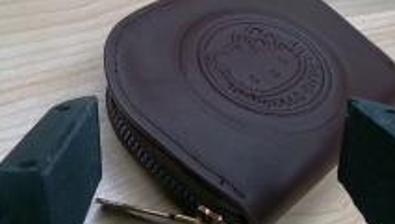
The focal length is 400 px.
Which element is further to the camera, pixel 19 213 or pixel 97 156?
pixel 97 156

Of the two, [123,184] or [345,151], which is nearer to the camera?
[345,151]

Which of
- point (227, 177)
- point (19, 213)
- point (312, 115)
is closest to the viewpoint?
point (19, 213)

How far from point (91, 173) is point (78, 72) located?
76 millimetres

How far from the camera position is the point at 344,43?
0.535 feet

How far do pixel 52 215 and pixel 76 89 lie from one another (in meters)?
0.09

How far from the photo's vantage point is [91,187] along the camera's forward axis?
0.09 m

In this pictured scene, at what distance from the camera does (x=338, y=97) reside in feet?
0.47

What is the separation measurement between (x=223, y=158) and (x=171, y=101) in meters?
0.03

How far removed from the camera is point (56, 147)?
2.88 inches

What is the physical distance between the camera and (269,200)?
0.12 m

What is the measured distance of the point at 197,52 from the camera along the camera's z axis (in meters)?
0.14

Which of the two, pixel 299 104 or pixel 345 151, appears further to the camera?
pixel 299 104

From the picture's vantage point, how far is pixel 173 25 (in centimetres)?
14.8

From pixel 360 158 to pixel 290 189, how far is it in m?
0.03

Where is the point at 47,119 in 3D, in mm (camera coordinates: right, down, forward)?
(-32, 2, 84)

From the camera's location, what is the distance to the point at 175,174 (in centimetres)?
12.0

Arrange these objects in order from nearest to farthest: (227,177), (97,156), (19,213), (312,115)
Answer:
(19,213)
(97,156)
(227,177)
(312,115)

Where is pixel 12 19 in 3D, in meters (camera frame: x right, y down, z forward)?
(-0.079, -0.039, 0.167)

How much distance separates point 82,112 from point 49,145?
0.052 ft

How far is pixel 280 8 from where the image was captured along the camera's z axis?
169mm

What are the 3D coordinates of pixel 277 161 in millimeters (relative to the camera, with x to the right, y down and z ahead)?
(24, 15, 123)

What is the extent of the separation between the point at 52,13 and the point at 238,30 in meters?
0.08
